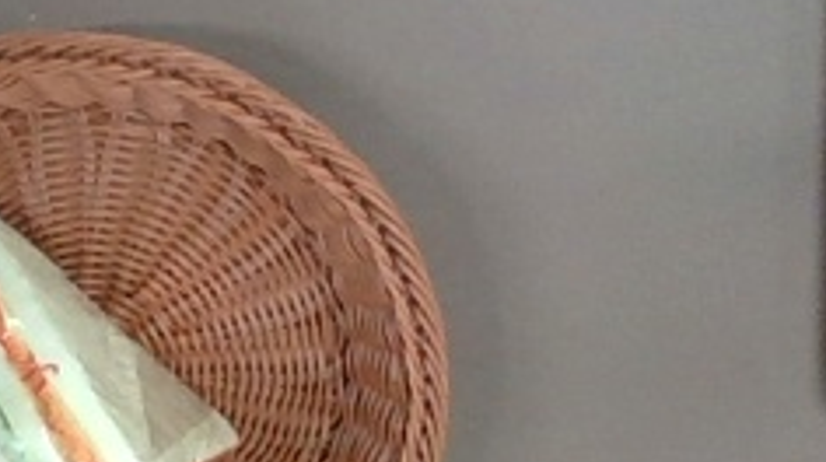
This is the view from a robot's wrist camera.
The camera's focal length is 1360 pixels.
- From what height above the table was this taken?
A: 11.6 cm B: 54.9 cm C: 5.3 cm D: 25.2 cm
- B: 54.9 cm
